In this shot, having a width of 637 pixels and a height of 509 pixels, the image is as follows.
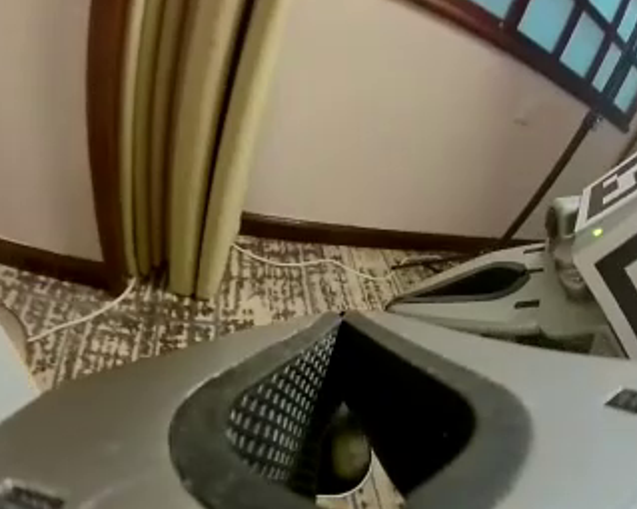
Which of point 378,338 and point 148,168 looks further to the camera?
point 148,168

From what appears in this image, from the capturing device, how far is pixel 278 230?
3.698 ft

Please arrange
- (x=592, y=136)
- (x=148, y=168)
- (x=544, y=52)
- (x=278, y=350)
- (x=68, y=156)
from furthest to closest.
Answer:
(x=592, y=136) → (x=544, y=52) → (x=148, y=168) → (x=68, y=156) → (x=278, y=350)

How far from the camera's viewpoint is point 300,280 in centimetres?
107.7

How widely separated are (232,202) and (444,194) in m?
0.87

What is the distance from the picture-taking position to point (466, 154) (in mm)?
1017

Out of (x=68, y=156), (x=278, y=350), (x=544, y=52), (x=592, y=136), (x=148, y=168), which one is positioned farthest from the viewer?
(x=592, y=136)

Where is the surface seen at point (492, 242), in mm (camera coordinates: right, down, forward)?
(921, -24, 1483)

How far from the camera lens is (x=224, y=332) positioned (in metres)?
0.87

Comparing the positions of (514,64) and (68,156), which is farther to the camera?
(514,64)

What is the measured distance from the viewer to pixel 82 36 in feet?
1.12

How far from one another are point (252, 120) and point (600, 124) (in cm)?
164.7

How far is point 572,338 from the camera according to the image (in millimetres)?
107

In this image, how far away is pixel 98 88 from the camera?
40.8 cm

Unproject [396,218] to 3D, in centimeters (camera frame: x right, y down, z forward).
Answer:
(31.9, -13.9, 120.9)

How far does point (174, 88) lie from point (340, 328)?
1.949 feet

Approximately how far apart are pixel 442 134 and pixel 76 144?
104.4cm

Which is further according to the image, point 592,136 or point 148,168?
point 592,136

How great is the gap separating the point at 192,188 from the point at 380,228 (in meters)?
0.82

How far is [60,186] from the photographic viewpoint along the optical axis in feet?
1.82

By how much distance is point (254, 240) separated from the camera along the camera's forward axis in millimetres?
1121

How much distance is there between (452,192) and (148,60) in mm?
1139

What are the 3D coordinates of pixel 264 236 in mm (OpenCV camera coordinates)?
(-202, -63, 1135)
